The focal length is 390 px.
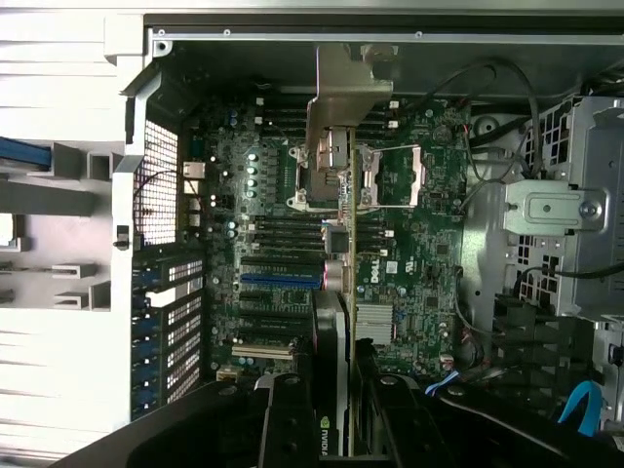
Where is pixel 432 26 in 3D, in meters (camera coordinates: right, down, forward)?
(0.086, -0.151, 0.270)

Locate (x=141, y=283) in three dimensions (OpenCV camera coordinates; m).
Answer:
(-0.144, 0.038, 0.325)

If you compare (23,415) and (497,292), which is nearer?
(497,292)

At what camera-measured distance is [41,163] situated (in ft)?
1.368

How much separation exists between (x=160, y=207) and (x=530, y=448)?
0.354 metres

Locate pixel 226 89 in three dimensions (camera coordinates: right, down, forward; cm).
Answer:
(-9.2, -16.3, 41.7)

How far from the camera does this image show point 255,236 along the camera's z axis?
426 mm

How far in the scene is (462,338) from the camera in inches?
16.70

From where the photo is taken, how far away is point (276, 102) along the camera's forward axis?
0.422 metres

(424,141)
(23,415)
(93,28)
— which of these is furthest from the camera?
(23,415)

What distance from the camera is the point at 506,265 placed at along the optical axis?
0.433 meters

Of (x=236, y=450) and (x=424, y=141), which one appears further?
(x=424, y=141)

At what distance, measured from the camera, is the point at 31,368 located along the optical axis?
1.604 feet

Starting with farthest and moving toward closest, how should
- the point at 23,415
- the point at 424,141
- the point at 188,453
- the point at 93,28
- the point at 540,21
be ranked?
the point at 23,415 → the point at 93,28 → the point at 424,141 → the point at 540,21 → the point at 188,453

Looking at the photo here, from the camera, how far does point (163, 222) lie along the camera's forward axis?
37.8 cm

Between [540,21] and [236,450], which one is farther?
[540,21]

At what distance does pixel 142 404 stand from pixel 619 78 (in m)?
0.494

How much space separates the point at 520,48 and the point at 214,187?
1.041 ft

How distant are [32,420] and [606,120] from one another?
2.331ft

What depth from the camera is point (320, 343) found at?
0.450 feet

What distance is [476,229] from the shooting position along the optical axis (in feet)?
1.410

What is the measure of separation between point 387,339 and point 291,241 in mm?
154

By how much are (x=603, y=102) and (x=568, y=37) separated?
94 mm
